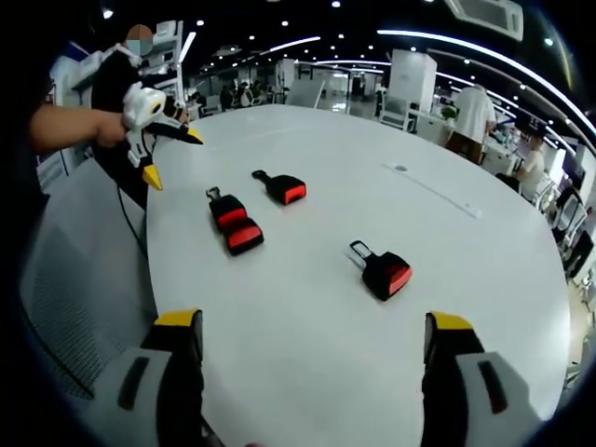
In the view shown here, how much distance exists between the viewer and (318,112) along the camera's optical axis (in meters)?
1.18

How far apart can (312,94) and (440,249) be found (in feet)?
5.33

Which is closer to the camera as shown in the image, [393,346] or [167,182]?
[393,346]

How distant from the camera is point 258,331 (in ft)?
0.59

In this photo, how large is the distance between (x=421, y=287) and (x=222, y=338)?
0.24m

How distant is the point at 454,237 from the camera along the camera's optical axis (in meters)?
0.29

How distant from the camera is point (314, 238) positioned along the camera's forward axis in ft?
0.92

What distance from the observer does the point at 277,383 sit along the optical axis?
0.458 feet

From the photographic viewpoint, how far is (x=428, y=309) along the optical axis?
7.54 inches

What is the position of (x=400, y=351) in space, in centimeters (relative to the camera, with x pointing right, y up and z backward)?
(10.0, -12.8, -15.8)

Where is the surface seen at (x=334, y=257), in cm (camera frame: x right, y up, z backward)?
(4.0, -3.8, -25.7)

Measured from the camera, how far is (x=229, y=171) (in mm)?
448

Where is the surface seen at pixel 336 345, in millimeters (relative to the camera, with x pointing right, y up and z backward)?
(32, -117, -170)

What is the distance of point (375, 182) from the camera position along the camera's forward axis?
1.352 feet

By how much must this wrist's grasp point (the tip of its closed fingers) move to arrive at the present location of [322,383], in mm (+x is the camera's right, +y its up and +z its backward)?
(13, -81, -15)

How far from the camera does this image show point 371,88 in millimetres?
4470

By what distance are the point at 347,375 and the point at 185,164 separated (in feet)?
2.10

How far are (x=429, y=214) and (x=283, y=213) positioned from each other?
282 mm

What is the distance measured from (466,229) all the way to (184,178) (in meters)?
0.67

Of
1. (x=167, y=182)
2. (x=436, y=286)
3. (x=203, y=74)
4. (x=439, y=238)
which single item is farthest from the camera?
(x=203, y=74)

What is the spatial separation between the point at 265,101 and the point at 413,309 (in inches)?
231.97

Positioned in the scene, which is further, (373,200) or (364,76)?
(364,76)

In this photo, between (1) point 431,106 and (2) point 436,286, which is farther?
(1) point 431,106

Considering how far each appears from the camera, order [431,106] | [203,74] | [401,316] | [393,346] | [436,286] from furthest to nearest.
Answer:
[203,74], [431,106], [436,286], [401,316], [393,346]

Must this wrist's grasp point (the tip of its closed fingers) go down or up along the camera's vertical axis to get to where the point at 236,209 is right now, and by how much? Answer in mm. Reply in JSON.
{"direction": "up", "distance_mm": 89}

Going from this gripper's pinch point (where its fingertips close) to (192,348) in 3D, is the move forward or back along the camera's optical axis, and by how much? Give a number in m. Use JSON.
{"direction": "back", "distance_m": 0.060}

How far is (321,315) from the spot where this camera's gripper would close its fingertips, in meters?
0.08
